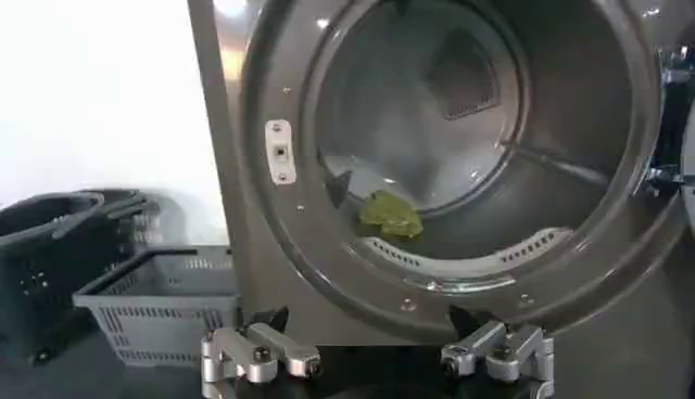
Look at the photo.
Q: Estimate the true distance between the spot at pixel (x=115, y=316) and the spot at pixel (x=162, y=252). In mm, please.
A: 11
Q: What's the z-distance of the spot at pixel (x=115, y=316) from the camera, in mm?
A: 32
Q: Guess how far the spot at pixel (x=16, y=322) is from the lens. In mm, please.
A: 34
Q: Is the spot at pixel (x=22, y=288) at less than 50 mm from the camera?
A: Yes
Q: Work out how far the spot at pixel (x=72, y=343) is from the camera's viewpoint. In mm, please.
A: 38
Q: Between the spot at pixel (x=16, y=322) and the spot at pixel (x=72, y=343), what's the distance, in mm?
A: 6
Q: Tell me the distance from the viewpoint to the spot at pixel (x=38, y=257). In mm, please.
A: 35
